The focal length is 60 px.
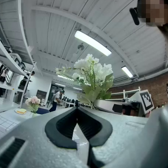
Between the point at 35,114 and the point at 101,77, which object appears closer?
the point at 101,77

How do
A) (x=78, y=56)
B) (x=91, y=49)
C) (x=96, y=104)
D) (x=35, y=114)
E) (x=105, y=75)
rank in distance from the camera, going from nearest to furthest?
(x=96, y=104) → (x=105, y=75) → (x=35, y=114) → (x=91, y=49) → (x=78, y=56)

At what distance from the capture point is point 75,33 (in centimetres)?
103.5

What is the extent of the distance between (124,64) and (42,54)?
399.5 cm

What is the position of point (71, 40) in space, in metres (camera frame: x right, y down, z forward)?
(-0.387, -1.484, 1.548)

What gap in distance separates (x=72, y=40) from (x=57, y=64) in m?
1.893

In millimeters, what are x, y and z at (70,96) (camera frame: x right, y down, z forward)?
(-1194, 1128, 4864)

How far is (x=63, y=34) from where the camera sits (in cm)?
129.9

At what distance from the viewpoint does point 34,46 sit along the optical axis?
145.0cm

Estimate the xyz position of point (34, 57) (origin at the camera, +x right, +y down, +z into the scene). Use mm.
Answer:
(-2547, -1382, 2038)

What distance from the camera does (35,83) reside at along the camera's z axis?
12.429ft

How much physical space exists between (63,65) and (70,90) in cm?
251.6

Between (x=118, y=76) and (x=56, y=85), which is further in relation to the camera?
(x=56, y=85)

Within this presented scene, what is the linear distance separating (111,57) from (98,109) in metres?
2.576

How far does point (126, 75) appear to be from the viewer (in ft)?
10.882

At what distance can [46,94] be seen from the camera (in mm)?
4207

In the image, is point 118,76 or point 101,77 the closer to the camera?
point 101,77

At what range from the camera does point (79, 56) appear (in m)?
2.294

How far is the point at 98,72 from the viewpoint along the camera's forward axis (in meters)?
0.196

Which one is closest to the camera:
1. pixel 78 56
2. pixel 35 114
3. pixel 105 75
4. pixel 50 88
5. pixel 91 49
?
pixel 105 75

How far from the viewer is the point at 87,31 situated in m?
1.237

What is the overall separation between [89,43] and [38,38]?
1952mm

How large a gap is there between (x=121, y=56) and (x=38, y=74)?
19.318 ft
